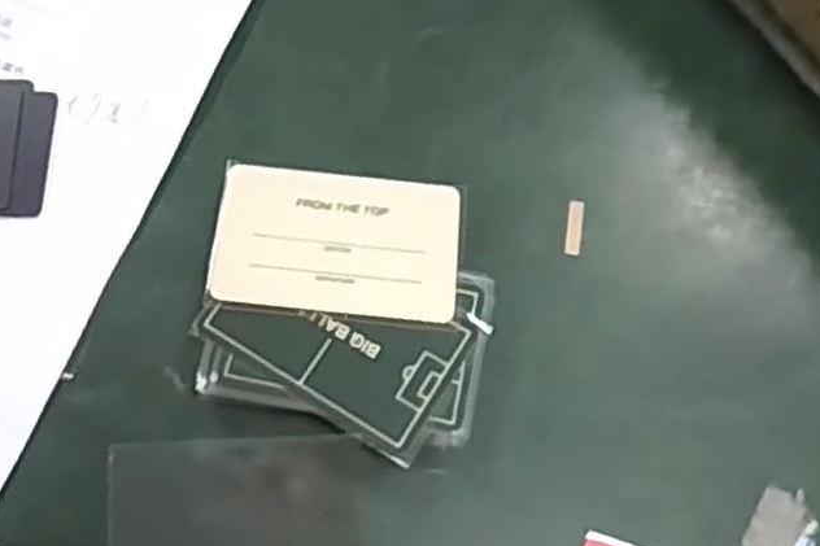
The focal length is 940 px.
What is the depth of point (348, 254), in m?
0.329
